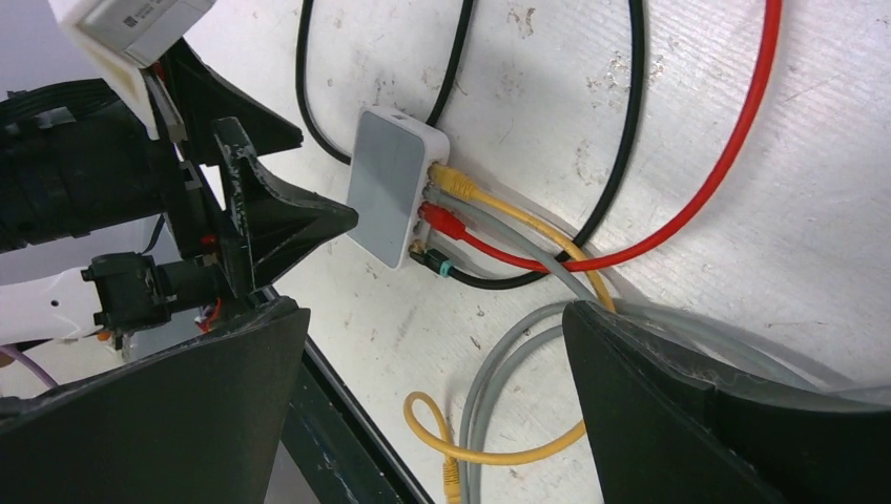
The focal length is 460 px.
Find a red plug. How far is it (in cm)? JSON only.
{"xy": [437, 215], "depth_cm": 30.1}
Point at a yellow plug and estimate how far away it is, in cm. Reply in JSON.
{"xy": [447, 177], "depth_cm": 28.7}
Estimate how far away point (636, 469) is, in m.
0.097
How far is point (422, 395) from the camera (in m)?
0.366
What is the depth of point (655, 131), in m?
0.224
